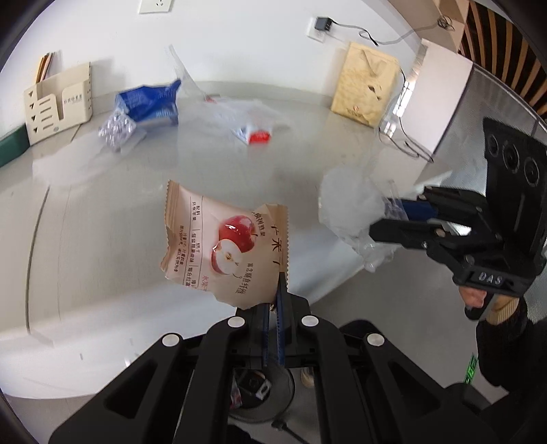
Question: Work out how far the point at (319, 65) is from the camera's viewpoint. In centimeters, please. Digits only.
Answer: 68.1

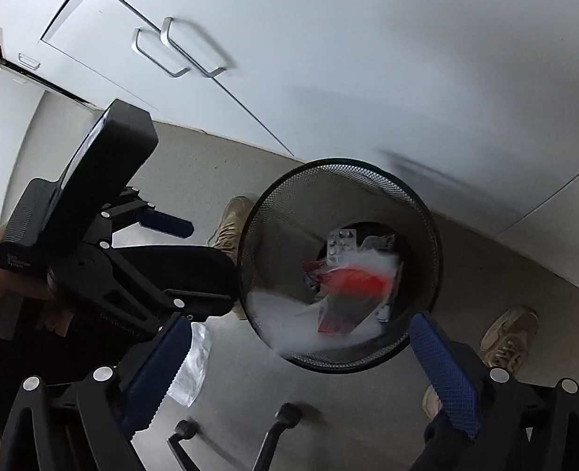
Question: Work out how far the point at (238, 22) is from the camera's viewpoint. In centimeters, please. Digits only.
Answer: 18.6

